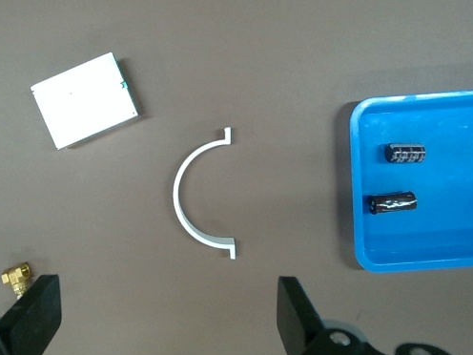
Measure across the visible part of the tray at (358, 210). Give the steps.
Physical span ≈ 26.2 cm
Edge pixels: (420, 94), (427, 269)
Apparent span = √((427 - 420)² + (269 - 94)²) = 175 px
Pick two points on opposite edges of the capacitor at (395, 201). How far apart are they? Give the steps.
Physical span ≈ 6.8 cm
Edge pixels: (368, 205), (416, 199)
Apparent span = √((416 - 368)² + (205 - 199)²) = 48 px
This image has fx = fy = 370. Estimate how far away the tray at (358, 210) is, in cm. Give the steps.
Distance = focal length × physical span / apparent span = 370 × 26.2 / 175 = 55.4 cm
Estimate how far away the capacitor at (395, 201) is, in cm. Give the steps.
Distance = focal length × physical span / apparent span = 370 × 6.8 / 48 = 52.4 cm
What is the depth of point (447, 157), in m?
0.570
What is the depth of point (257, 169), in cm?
57.6
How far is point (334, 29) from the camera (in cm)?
56.0
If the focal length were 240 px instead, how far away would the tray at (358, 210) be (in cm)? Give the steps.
Distance = focal length × physical span / apparent span = 240 × 26.2 / 175 = 35.9 cm
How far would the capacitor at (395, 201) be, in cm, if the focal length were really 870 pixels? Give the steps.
Distance = focal length × physical span / apparent span = 870 × 6.8 / 48 = 123.2 cm
